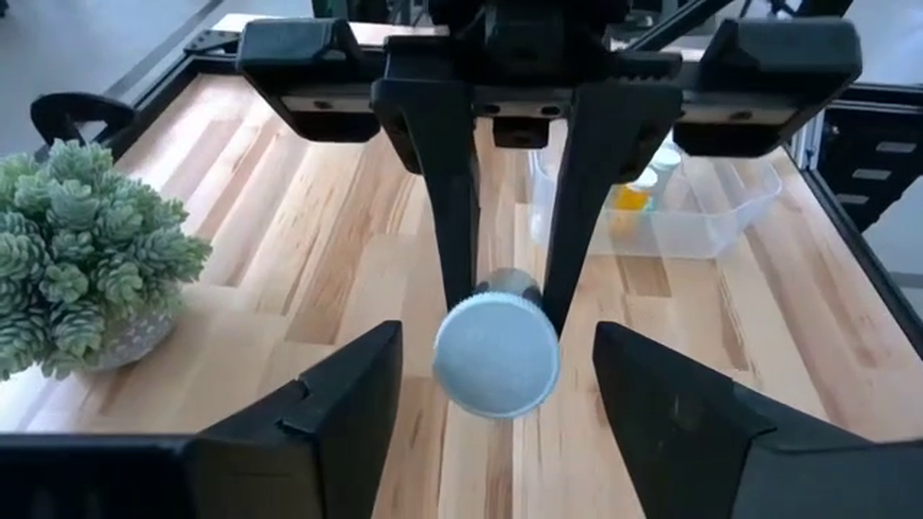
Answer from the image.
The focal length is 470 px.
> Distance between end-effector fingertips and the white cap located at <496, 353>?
0.4 in
